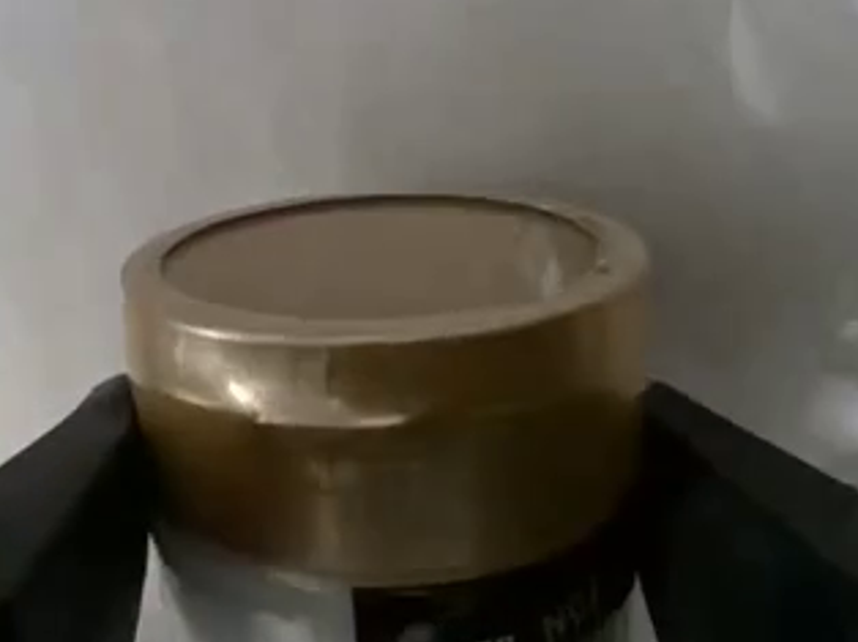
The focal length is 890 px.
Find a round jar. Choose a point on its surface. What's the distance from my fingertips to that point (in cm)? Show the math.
Where the fingertips would meet: at (383, 433), depth ~ 11.0 cm
Round jar: at (389, 378), depth ~ 7.6 cm
Forward = object depth - fingertip depth = 7.6 - 11.0 = -3.4 cm
Right of the fingertips ~ -0.3 cm
Down from the fingertips ~ -1.1 cm
Distance = sqrt(forward**2 + right**2 + down**2) = sqrt((-3.4)**2 + (-0.3)**2 + (-1.1)**2) = 3.6 cm
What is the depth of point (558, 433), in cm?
8.1
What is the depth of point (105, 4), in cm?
14.3
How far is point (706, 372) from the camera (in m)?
0.13
